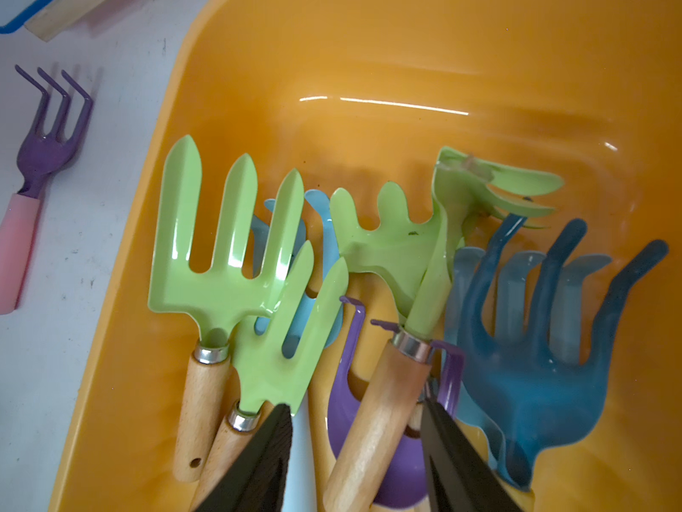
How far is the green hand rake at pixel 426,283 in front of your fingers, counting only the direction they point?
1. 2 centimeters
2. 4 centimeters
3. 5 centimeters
3

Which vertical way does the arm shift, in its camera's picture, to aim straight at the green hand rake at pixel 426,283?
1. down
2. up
2

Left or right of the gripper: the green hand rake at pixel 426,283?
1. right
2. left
1

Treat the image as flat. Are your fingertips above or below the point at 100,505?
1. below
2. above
2

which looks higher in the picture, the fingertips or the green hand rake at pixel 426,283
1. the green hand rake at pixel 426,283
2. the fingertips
1

